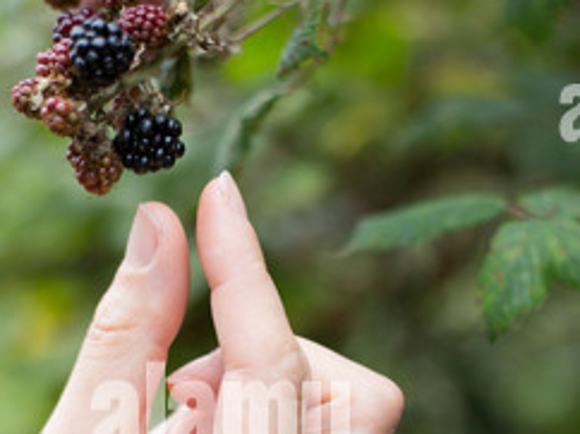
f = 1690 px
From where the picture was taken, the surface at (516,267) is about 53 cm away.
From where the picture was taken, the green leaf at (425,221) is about 57 cm away.
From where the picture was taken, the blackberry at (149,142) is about 45 cm away.
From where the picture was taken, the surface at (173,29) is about 46 cm away.
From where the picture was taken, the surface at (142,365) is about 49 cm away.
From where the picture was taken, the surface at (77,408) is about 49 cm away.
